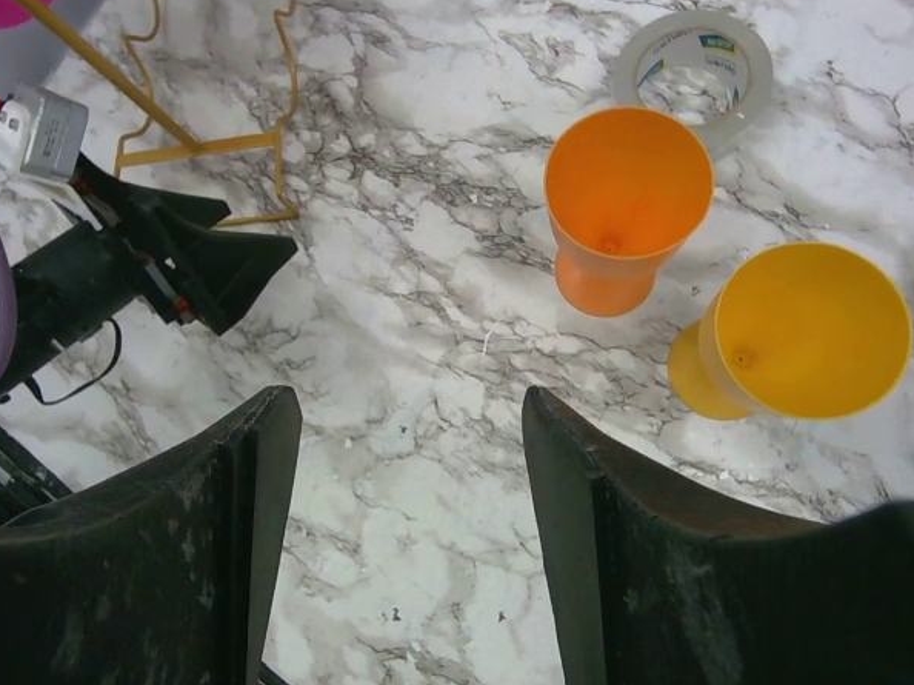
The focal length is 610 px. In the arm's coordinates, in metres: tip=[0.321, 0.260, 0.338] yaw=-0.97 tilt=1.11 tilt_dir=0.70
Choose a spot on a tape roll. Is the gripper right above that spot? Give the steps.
Tape roll: at (714, 42)
Where the gripper would land: (513, 445)
Error right in the picture ≈ 0.166 m
Error up in the picture ≈ 0.289 m
Picture right, in the arm's axes = (cos(yaw), sin(yaw)) = (cos(-0.97), sin(-0.97)) = (0.565, -0.825)
Picture up, in the arm's axes = (-sin(yaw), cos(yaw)) = (0.825, 0.565)
Move = error right × picture right + error up × picture up = 0.166 × (0.565, -0.825) + 0.289 × (0.825, 0.565) = (0.332, 0.026) m
Target = tip + move = (0.321, 0.260) + (0.332, 0.026) = (0.653, 0.286) m
Distance to move = √(0.332² + 0.026²) = 0.333 m
Lined up (within 0.02 m)? 0.333 ≥ 0.02, so no
